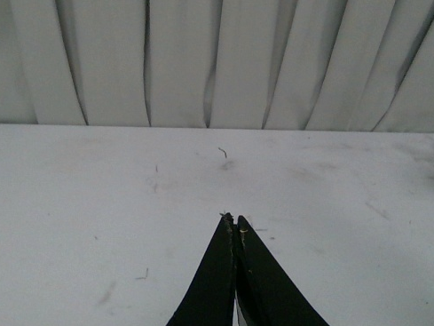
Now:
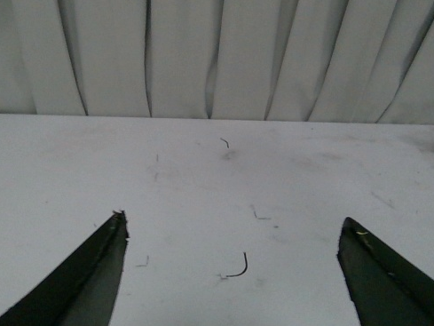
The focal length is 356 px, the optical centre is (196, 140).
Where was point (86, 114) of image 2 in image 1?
[86, 123]
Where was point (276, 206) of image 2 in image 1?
[273, 217]
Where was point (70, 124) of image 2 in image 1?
[71, 135]
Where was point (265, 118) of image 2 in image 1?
[263, 127]
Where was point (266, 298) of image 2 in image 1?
hidden
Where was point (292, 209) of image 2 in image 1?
[288, 220]
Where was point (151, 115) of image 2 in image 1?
[150, 125]
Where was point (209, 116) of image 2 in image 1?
[208, 125]
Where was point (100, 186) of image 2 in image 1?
[101, 198]
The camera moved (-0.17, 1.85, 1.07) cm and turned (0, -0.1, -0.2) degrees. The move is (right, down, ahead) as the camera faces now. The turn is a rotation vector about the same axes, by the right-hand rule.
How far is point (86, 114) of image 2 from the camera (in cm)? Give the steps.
In image 1: (86, 123)
Lens distortion: small
With the camera's turn undone = (86, 123) rotated by (0, 0.1, 0.2) degrees = (87, 123)
Disparity in y = 123 − 114 = 9 px, too small to triangulate
Estimated depth ≈ 68.5 cm
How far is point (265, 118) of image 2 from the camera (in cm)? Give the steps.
In image 1: (263, 127)
Lens distortion: small
With the camera's turn undone = (263, 127) rotated by (0, 0.1, 0.2) degrees = (264, 127)
Disparity in y = 127 − 118 = 9 px, too small to triangulate
Estimated depth ≈ 70.7 cm
